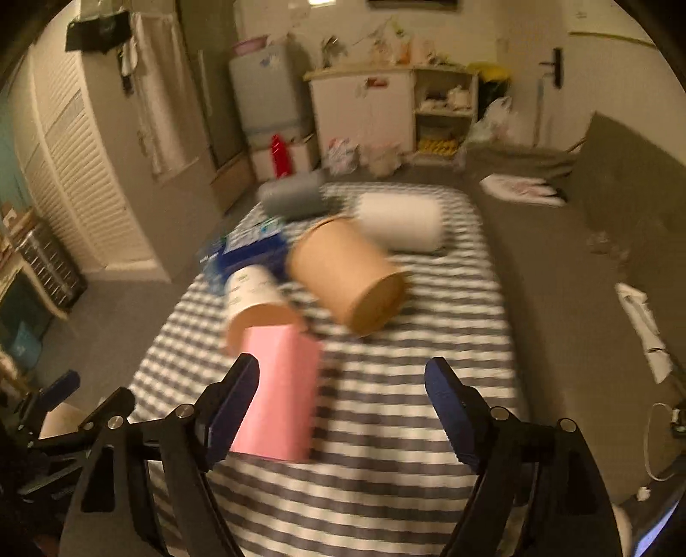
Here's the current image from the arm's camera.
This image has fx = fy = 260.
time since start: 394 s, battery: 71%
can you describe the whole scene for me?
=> a gripper is reaching over a table with a checkered cloth, where several cups and other objects are lying around. there's a long sofa on the right and a louvered door on the left. at the back there's a cabinet with shelves and various items on top.
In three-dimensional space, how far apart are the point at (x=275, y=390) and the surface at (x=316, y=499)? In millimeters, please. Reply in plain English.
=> That's roughly 92 mm.
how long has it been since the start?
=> 394 s
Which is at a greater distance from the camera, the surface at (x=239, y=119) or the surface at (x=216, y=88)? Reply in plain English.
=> The surface at (x=239, y=119).
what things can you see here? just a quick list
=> cups, a pink block, a checkered tablecloth, a sofa, a cabinet
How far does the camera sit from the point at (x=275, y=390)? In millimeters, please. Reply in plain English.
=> Its depth is about 164 mm.
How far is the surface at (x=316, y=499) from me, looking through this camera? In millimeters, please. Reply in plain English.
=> Around 147 mm.
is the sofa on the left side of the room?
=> no, it's on the right
